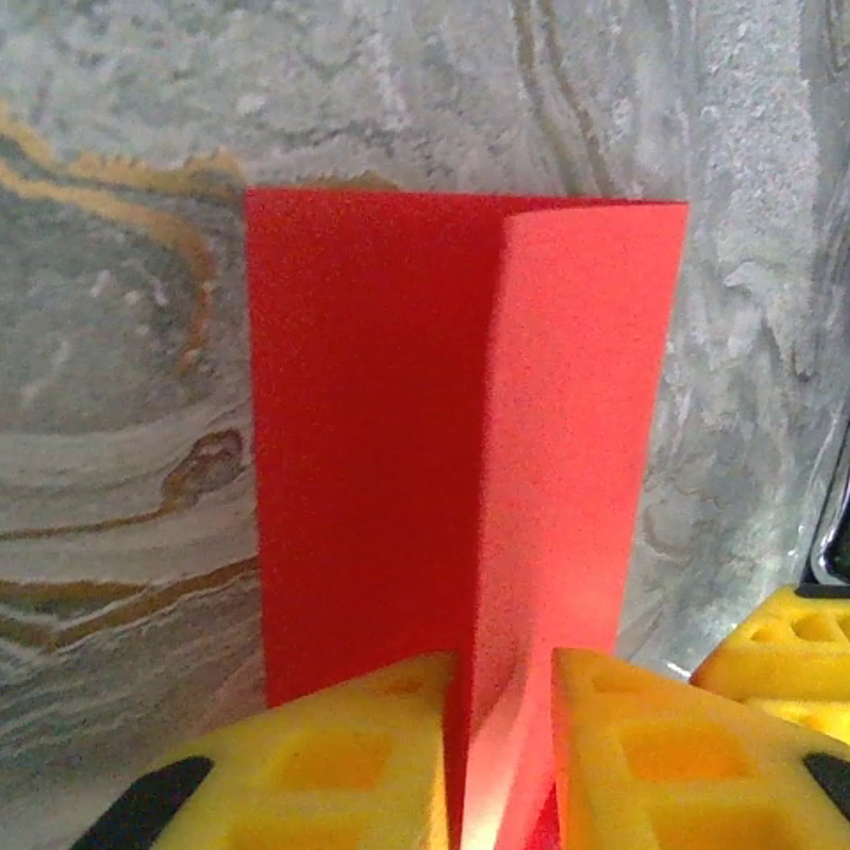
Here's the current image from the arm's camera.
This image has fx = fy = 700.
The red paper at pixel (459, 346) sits 0.05 m from the gripper's fingertips.
